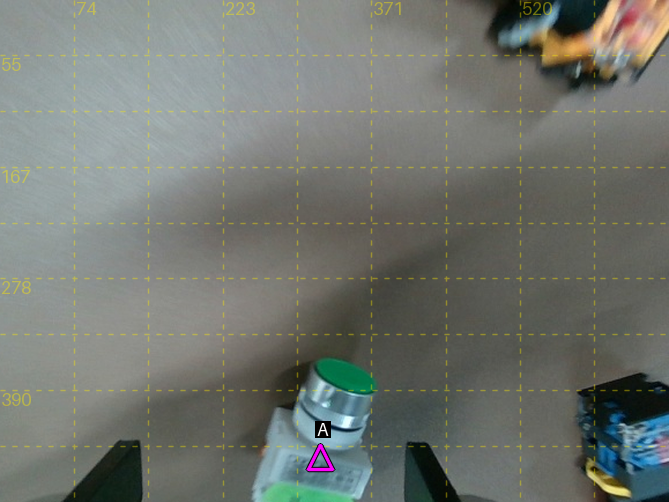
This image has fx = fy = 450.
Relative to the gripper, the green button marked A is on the right.
